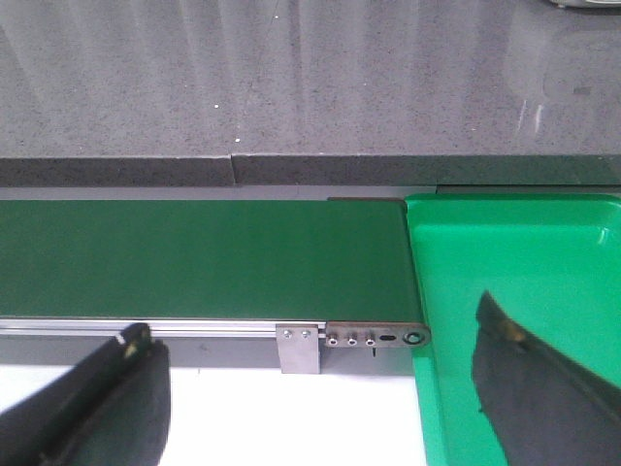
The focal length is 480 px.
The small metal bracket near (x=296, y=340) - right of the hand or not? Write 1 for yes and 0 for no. 0
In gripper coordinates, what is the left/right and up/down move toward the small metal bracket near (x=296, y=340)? 1.3cm left, then 15.1cm down.
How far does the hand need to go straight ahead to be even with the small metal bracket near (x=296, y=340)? Approx. 22.6cm.
